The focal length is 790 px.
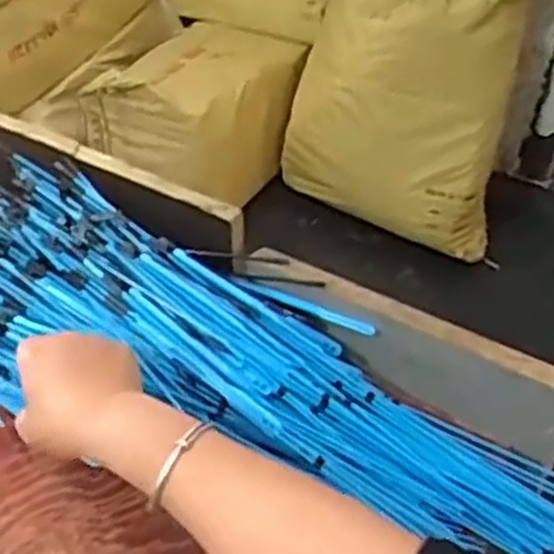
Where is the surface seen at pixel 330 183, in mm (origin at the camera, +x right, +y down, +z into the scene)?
(124, -220, 1828)

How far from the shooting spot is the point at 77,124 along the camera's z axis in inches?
69.67

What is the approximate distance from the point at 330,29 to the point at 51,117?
66.5 centimetres

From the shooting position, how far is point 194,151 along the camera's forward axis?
5.579 feet

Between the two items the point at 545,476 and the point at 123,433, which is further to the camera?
the point at 545,476

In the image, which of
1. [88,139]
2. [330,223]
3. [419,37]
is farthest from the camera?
[330,223]

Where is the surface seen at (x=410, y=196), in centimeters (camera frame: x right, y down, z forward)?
(29.7, -18.1, 174.8)

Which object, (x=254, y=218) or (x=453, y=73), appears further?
(x=254, y=218)

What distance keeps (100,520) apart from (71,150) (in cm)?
31.6

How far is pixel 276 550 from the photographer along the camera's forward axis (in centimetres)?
41.3

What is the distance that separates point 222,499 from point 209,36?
152.5cm

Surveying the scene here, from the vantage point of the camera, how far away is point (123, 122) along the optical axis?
1.671 m

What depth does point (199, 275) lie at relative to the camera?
62.5cm

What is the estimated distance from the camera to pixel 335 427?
585mm

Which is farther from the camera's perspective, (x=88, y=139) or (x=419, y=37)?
(x=88, y=139)

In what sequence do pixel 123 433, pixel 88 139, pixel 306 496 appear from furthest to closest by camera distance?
pixel 88 139
pixel 123 433
pixel 306 496

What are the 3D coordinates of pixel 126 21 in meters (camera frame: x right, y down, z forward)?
(-0.386, -0.657, 1.976)

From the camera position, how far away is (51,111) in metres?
1.777

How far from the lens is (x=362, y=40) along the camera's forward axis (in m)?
1.603

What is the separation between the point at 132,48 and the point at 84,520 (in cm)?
163.2

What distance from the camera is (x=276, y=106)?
1.815 meters

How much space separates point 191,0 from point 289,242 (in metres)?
0.678

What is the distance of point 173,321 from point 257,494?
0.204m
